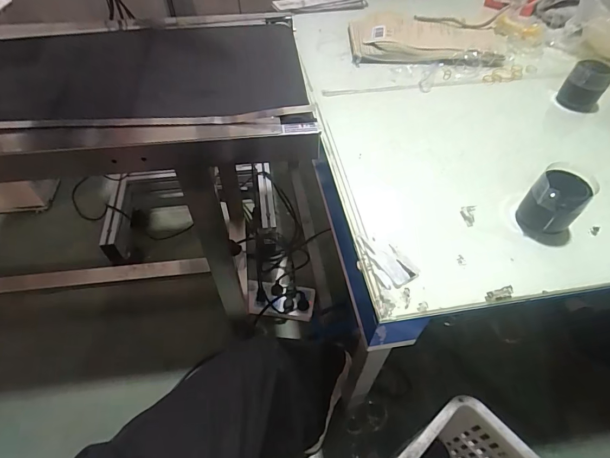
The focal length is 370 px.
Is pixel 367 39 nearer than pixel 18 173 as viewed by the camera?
No

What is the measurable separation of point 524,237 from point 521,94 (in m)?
0.36

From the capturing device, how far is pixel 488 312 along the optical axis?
1.04m

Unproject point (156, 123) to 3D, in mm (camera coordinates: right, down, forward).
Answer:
(-208, -148, 525)

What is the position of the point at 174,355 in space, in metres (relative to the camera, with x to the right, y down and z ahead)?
(-0.353, 0.344, 1.004)

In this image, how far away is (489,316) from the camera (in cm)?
103.5

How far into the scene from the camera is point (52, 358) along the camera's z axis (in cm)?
97.9

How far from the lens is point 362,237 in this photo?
0.52m

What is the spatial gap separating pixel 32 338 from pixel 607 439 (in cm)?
147.8

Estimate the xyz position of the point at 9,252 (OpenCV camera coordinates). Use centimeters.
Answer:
(-92.6, 7.3, 116.1)

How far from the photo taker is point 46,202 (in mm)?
1249

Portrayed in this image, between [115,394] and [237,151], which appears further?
[115,394]

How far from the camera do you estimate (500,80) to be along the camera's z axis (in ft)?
2.47

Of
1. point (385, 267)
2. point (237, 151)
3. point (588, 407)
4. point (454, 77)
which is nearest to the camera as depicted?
point (385, 267)

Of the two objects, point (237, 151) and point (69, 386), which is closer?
point (237, 151)

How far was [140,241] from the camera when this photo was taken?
1.18 meters

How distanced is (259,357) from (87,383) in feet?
2.10

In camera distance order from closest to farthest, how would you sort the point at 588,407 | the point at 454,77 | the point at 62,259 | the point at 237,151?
the point at 237,151, the point at 454,77, the point at 588,407, the point at 62,259

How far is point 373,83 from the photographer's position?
29.59 inches

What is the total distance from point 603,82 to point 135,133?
0.77 meters

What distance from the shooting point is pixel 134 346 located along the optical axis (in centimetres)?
102.1

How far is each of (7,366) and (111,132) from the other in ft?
2.70

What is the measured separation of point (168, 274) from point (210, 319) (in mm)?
173
